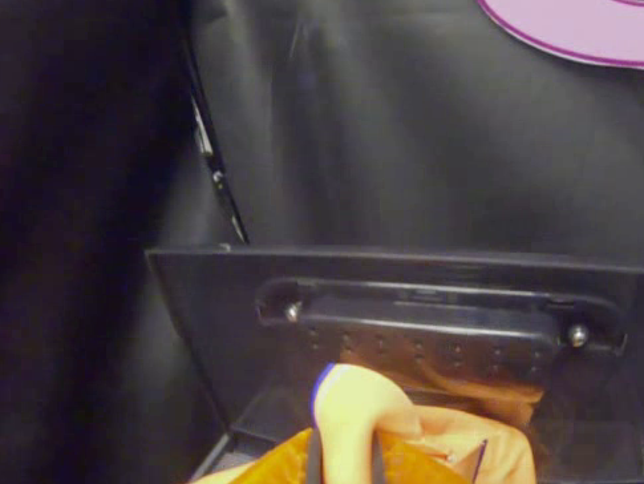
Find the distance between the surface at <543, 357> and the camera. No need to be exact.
18 cm
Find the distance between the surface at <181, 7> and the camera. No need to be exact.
32 cm
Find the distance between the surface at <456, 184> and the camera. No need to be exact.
41 cm
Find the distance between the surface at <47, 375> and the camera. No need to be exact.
28 cm
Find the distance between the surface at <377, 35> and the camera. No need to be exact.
36 cm
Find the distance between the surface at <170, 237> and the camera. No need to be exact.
38 cm
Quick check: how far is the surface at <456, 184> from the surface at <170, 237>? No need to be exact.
28 cm
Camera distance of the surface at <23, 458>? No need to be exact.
26 cm
